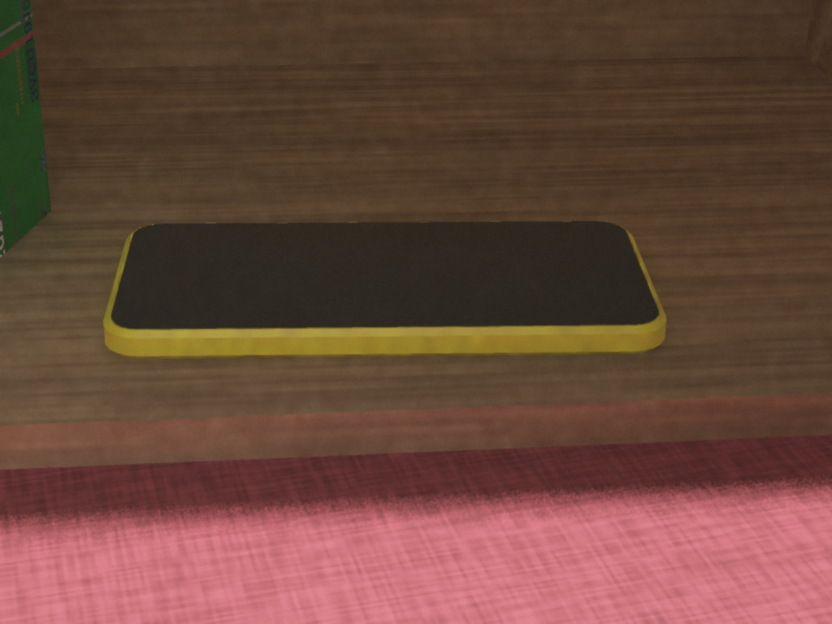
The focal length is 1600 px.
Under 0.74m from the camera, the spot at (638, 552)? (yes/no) yes
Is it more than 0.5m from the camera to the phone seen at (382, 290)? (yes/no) no
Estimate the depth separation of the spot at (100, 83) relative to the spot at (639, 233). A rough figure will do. 0.12m
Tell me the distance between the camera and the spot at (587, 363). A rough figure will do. 0.40m
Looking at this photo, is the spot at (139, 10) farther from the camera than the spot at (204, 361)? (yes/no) yes
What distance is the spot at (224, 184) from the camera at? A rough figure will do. 0.51m
